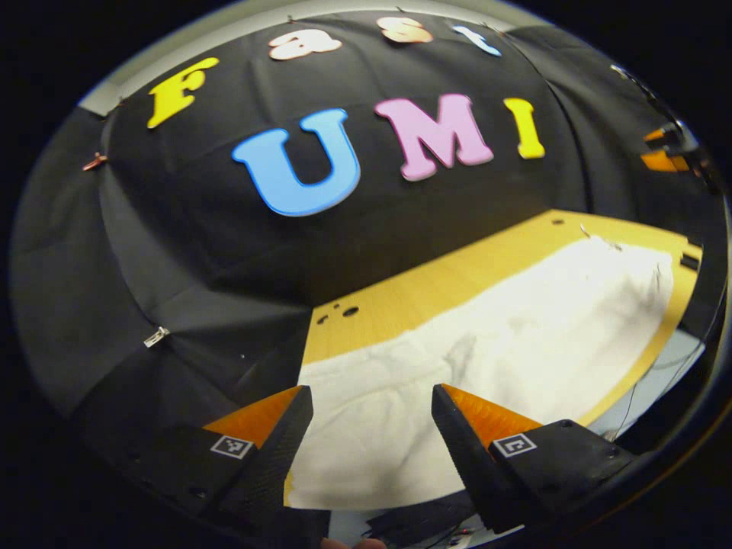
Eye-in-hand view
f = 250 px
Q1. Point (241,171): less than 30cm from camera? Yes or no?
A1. no

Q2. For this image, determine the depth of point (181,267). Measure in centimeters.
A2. Estimated at 57.8cm.

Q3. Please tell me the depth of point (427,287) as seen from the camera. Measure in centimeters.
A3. Depth: 65.7cm.

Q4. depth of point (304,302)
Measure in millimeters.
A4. It's 777mm away.

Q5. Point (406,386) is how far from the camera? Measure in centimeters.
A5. Its depth is about 34.4cm.

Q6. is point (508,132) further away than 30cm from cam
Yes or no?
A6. yes

